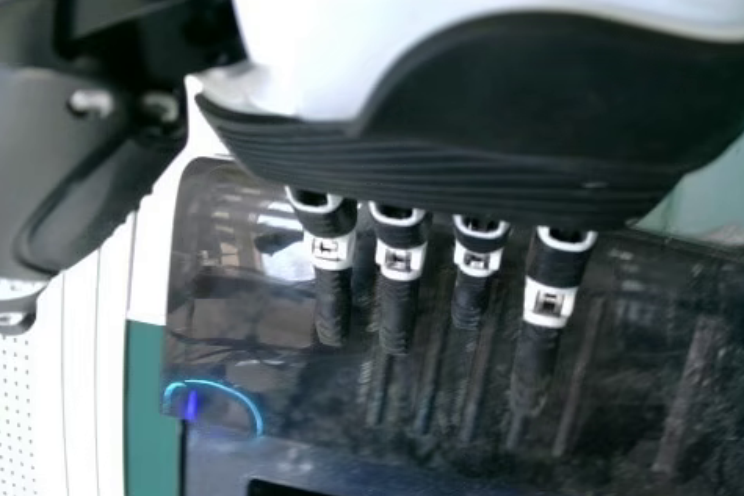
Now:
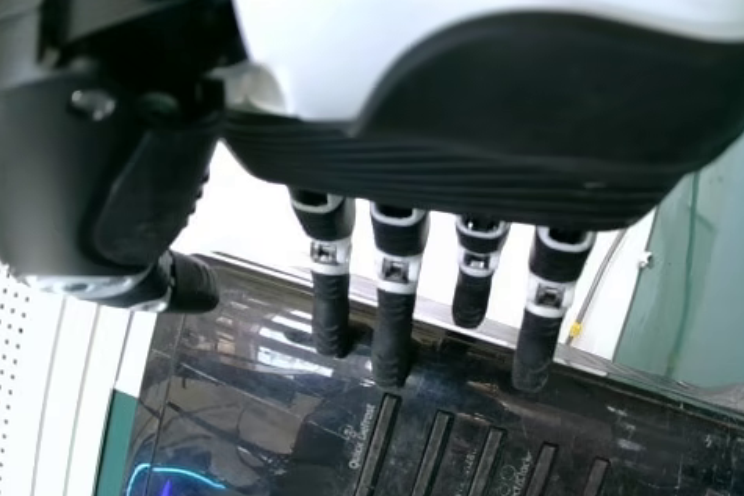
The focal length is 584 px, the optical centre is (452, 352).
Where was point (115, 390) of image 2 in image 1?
[129, 321]
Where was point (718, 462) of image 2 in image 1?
[706, 290]
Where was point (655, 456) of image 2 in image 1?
[647, 287]
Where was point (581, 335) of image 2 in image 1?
hidden
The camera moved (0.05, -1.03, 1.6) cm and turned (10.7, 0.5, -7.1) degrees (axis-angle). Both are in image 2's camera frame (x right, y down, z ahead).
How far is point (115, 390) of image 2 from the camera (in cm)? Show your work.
Same point in image 1: (129, 321)
Lens distortion: too large to triangulate
Depth by eye ≈ 60.3 cm
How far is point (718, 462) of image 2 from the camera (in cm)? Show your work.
Same point in image 1: (706, 290)
Lens distortion: too large to triangulate
Depth by eye ≈ 17.6 cm
